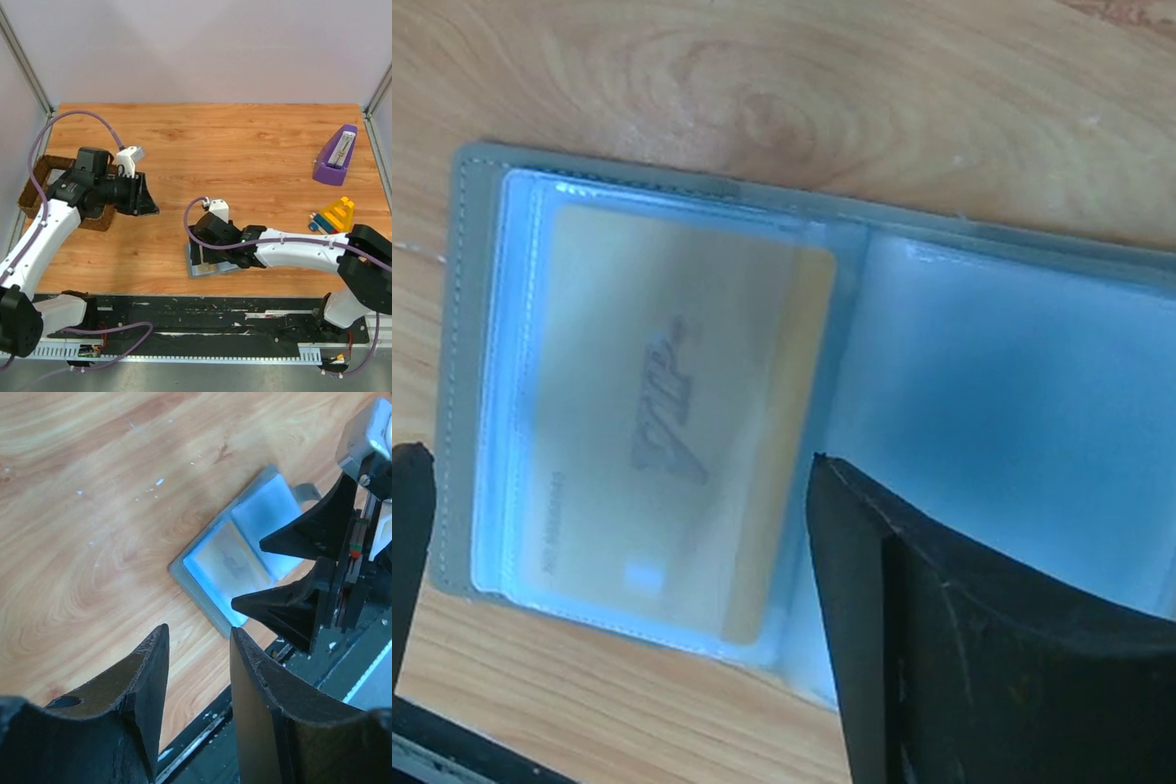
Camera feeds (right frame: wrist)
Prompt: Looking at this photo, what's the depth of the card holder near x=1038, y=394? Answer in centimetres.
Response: 14.4 cm

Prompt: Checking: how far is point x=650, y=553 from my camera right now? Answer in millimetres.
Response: 172 mm

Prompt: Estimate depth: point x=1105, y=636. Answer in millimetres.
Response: 72 mm

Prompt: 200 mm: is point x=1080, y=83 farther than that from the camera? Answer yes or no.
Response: no

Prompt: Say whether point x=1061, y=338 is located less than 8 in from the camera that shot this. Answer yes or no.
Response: yes

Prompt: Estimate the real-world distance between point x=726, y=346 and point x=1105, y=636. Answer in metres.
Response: 0.097 m

